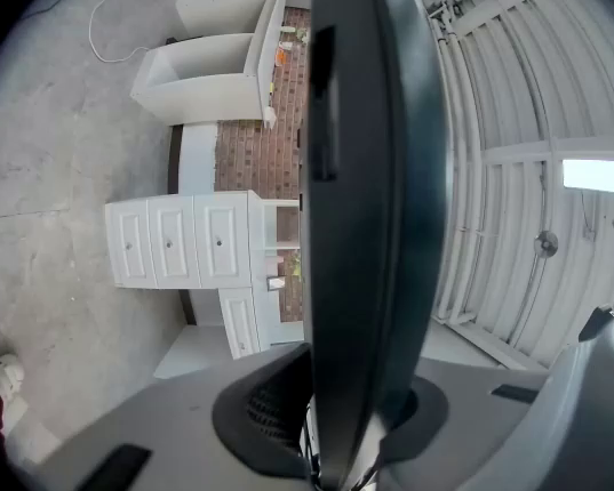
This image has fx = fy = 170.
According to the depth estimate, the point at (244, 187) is 1.22 m from the camera.
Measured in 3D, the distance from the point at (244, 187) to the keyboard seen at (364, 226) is 1.34 m.
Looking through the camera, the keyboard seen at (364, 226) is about 0.05 m away.
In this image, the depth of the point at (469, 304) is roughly 1.42 m.
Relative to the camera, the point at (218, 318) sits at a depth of 1.32 m.
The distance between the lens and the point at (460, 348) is 1.17 m.
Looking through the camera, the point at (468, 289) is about 1.45 m away.
